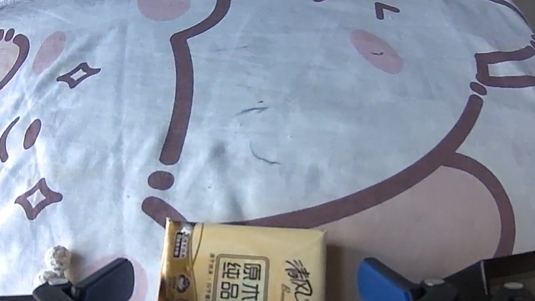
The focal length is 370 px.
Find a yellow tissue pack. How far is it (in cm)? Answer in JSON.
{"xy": [240, 284], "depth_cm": 15.0}
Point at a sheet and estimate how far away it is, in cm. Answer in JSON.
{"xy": [373, 95], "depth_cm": 22.5}
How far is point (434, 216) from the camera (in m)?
0.19
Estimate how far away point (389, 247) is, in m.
0.18
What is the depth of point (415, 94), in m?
0.23
